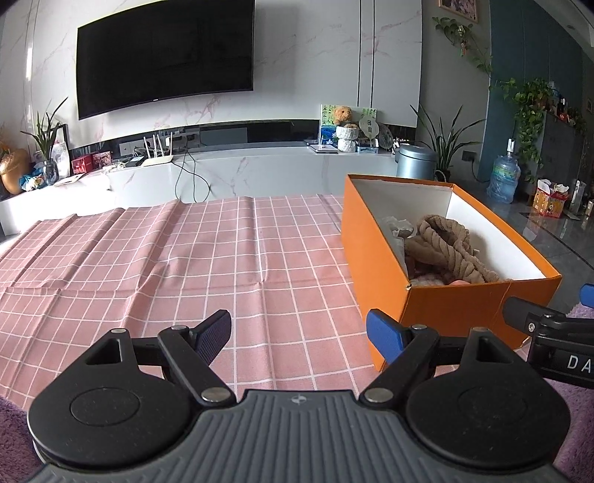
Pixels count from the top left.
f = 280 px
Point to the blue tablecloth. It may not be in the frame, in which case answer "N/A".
N/A
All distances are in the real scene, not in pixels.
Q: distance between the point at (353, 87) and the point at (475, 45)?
About 1.23 m.
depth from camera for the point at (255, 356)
About 0.27 m.
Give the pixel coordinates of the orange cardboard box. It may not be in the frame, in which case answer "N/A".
(375, 242)
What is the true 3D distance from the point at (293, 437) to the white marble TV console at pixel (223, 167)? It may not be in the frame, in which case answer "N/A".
About 1.61 m.
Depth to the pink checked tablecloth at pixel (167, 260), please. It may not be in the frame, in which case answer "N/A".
About 0.42 m.
